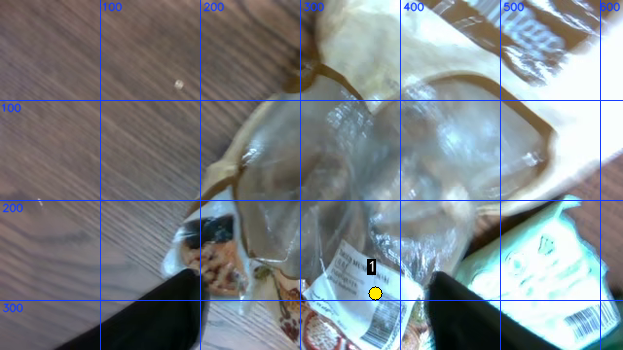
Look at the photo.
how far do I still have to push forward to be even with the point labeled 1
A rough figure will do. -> Roughly 1 cm.
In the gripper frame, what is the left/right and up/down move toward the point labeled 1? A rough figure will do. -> Right: 2 cm / down: 1 cm.
